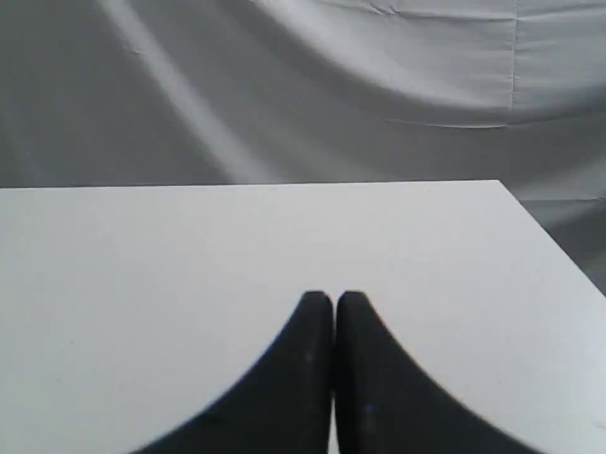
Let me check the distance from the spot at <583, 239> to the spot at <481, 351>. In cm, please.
87.3 centimetres.
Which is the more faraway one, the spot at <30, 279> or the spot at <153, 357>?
The spot at <30, 279>.
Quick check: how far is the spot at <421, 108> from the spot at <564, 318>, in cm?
57.9 centimetres.
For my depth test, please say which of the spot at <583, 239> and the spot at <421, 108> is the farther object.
The spot at <583, 239>.
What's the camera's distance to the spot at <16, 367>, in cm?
39.7 centimetres.
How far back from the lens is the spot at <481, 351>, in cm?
42.9 centimetres.
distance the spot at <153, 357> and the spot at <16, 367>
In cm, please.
8.9 centimetres.
